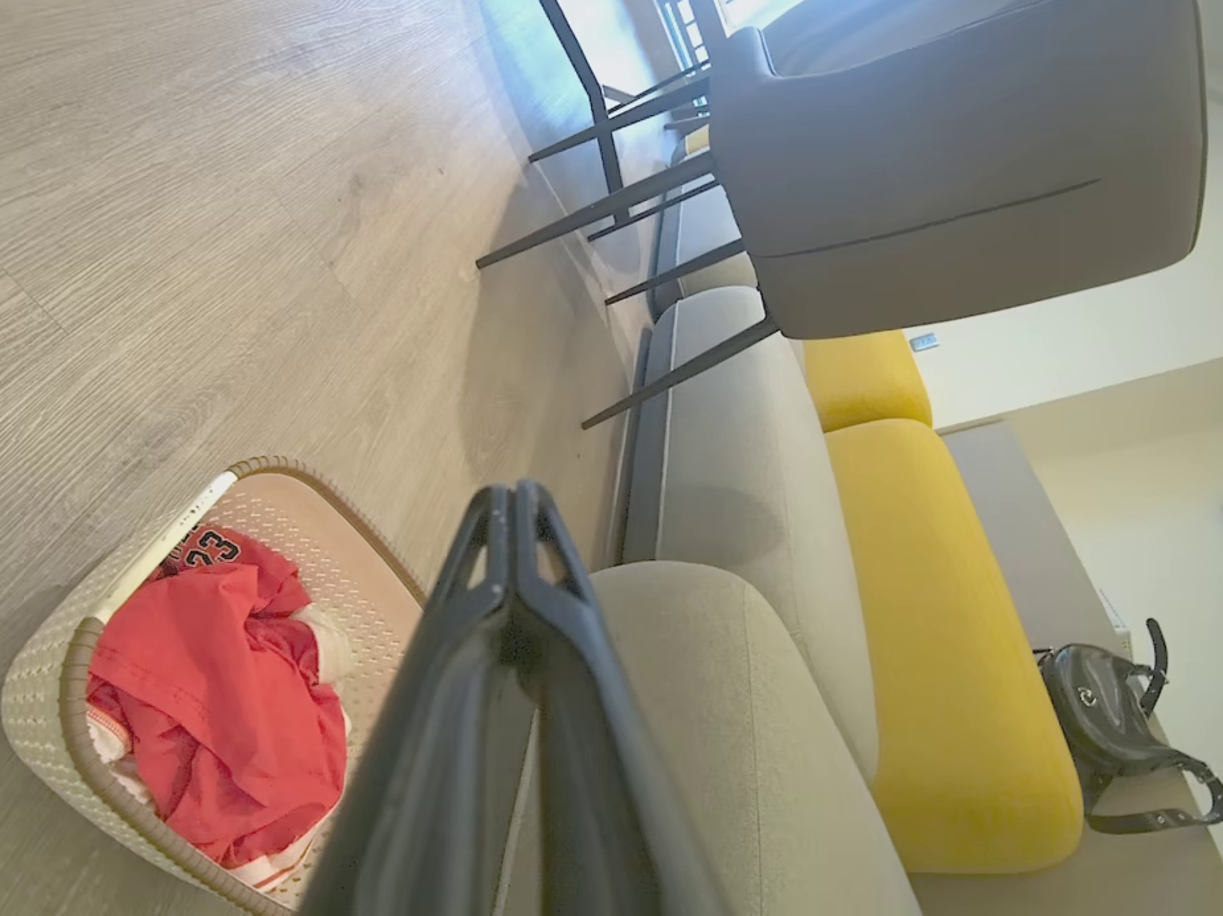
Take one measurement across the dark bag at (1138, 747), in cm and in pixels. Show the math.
Real size ≈ 38.9 cm
Endpoints: (1108, 650), (1164, 829)
Apparent size = sqrt((1164 - 1108)^2 + (829 - 650)^2) = 188 px
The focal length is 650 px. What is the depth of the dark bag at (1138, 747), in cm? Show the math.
Distance from the camera = focal length * real size / apparent size = 650 * 38.9 / 188 = 134.5 cm
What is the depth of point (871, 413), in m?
2.063
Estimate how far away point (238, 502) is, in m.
0.469
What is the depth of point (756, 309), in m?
1.609
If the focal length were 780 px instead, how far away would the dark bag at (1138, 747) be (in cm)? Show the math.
Distance from the camera = focal length * real size / apparent size = 780 * 38.9 / 188 = 161.4 cm
